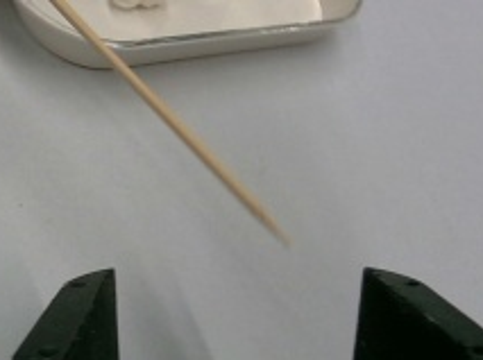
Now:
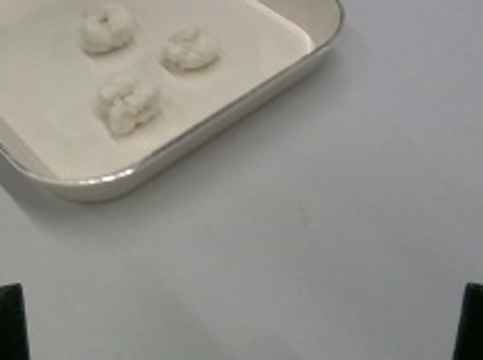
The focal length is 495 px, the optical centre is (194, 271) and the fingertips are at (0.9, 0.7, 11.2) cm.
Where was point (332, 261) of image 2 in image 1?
[269, 217]
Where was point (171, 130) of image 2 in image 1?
[168, 27]
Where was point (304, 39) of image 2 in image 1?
[315, 5]
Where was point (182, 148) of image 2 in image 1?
[177, 50]
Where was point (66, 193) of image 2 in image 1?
[45, 38]
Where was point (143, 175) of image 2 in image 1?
[130, 58]
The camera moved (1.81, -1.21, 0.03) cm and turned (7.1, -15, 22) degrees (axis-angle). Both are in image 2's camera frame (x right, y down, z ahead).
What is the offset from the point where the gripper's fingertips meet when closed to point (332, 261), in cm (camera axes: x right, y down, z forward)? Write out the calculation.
Match in image 1: (269, 217)
Lens distortion: small
Corrected for the turn = (269, 217) rotated by (-7.1, 15, -22) degrees = (389, 224)
Parallax in x = 389 - 332 = 57 px
Pixels from centre = 389 - 194 = 195 px
Depth = (focal length · move right - pixels from centre · move ahead) / parallax = (495 · 1.81 - 195 · 0.03) / 57 = (895.95 - 5.85) / 57 = 890.1 / 57 = 15.6 cm
Right of the camera = (x - centre x) · depth / focal length = (332 - 194) · 15.6 / 495 = 4.3 cm
Down from the camera = (y - centre y) · depth / focal length = (261 - 271) · 15.6 / 495 = -0.3 cm
Offset = (right, down, depth) - fingertips = (4.3, -0.3, 15.6) - (0.9, 0.7, 11.2) = (3.4, -1.0, 4.4) cm
Is that point where the fingertips would close? no
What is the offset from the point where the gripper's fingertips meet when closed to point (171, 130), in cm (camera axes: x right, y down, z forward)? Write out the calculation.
Match in image 1: (168, 27)
Lens distortion: small
Corrected for the turn = (168, 27) rotated by (-7.1, 15, -22) degrees = (219, 100)
Parallax in x = 219 - 171 = 48 px
Pixels from centre = 219 - 194 = 25 px
Depth = (focal length · move right - pixels from centre · move ahead) / parallax = (495 · 1.81 - 25 · 0.03) / 48 = (895.95 - 0.75) / 48 = 895.2 / 48 = 18.7 cm
Right of the camera = (x - centre x) · depth / focal length = (171 - 194) · 18.7 / 495 = -0.9 cm
Down from the camera = (y - centre y) · depth / focal length = (130 - 271) · 18.7 / 495 = -5.3 cm
Offset = (right, down, depth) - fingertips = (-0.9, -5.3, 18.7) - (0.9, 0.7, 11.2) = (-1.8, -6.0, 7.5) cm
Is that point where the fingertips would close? no
